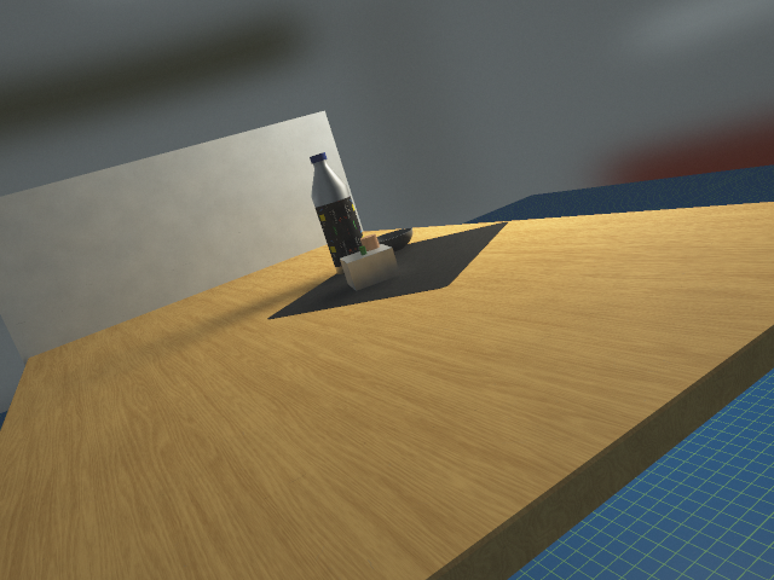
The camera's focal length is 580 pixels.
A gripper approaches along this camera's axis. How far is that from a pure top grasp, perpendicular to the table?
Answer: Approximately 77°
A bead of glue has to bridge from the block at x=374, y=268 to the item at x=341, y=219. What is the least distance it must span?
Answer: Approximately 3.8 inches
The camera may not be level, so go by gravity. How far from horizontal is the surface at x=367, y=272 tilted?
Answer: Approximately 90°
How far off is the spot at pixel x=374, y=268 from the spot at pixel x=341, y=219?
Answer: Approximately 7.3 inches
